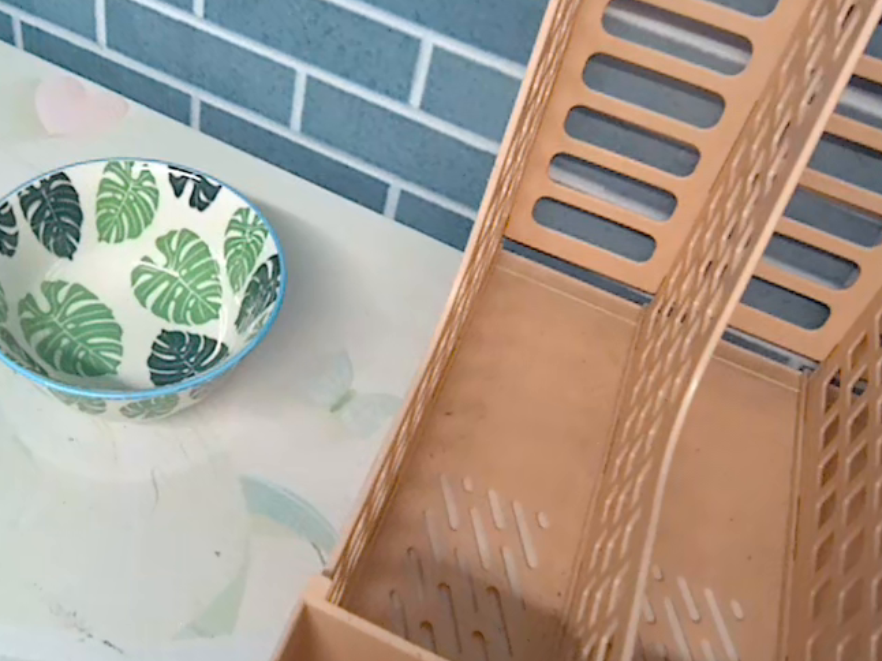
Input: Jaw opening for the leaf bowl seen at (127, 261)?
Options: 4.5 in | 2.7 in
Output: 4.5 in
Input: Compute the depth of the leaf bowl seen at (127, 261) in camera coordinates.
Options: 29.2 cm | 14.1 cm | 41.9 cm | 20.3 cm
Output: 41.9 cm
